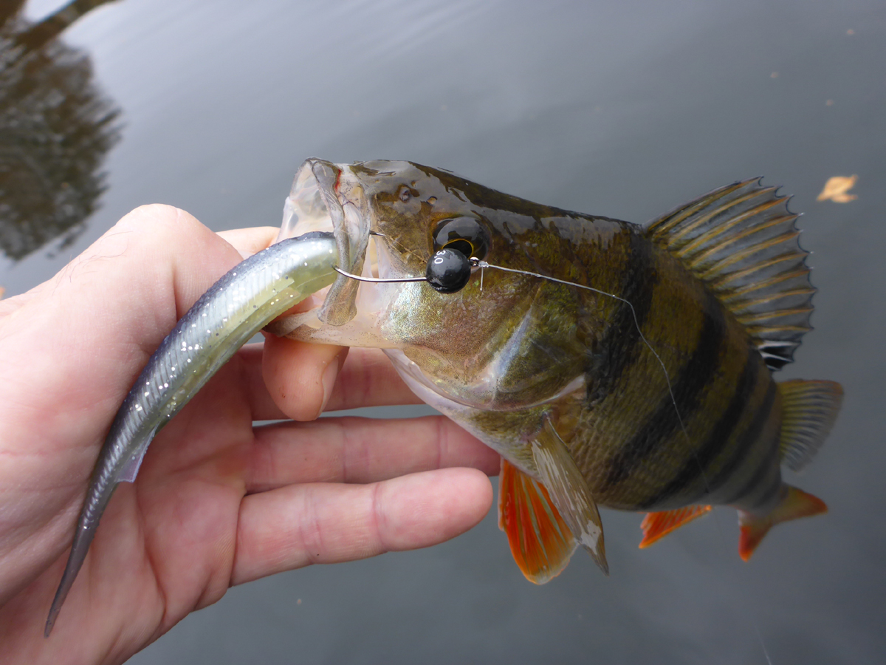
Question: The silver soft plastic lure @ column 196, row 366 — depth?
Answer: Seen from the camera, the silver soft plastic lure @ column 196, row 366 lies at a depth of 17.2 centimetres.

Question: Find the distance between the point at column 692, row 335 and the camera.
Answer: The point at column 692, row 335 has a depth from the camera of 22.6 centimetres.

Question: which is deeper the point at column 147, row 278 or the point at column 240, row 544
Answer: Of the two, the point at column 147, row 278 and the point at column 240, row 544, the farther is the point at column 240, row 544.

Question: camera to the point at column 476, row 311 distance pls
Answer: From the viewpoint of this photo, the point at column 476, row 311 is 19.5 centimetres away.

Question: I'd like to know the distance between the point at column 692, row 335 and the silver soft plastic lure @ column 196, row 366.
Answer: From the point at column 692, row 335 to the silver soft plastic lure @ column 196, row 366 it is 14.3 centimetres.

